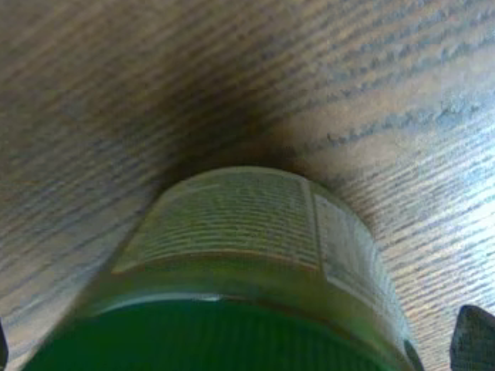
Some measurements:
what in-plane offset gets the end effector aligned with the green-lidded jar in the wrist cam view Right 0.001 m, up 0.029 m
